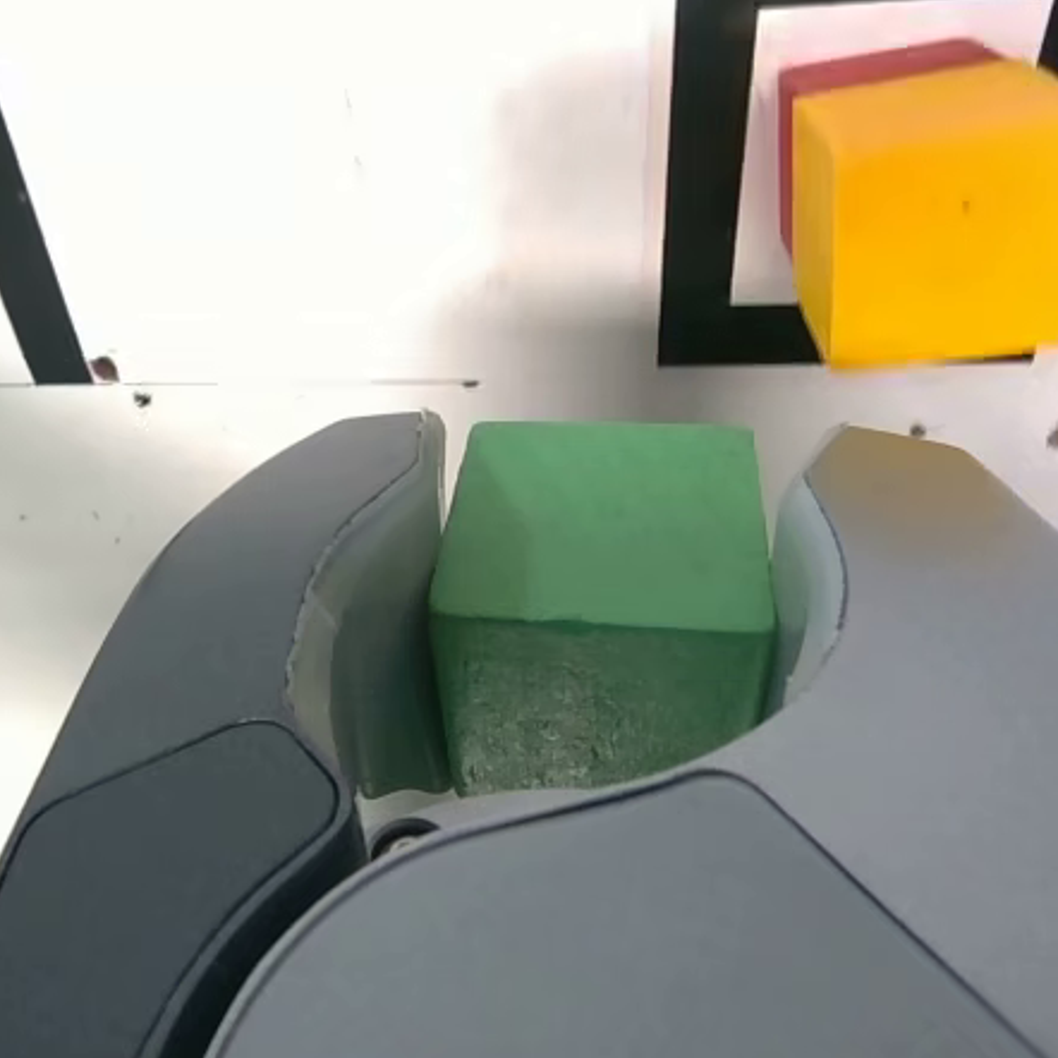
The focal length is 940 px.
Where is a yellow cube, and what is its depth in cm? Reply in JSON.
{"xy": [944, 185], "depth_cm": 14.7}
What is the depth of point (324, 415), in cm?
28.2
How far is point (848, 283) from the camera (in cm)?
15.8
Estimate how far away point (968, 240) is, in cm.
15.2
